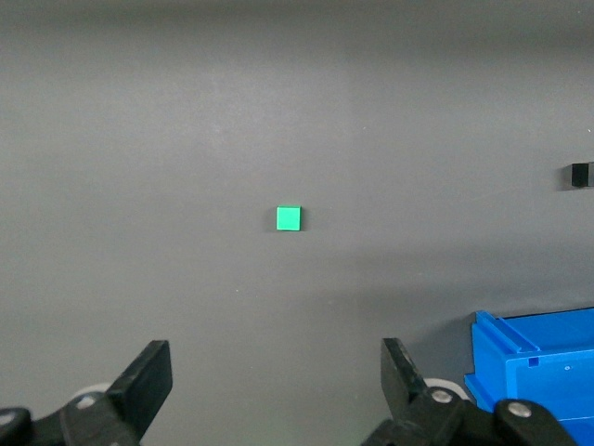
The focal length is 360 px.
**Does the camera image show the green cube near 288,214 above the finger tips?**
yes

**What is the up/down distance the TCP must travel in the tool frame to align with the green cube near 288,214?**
4.7 cm up

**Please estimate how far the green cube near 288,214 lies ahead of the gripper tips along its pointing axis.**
39.9 cm

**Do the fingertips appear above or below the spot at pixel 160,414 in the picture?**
above

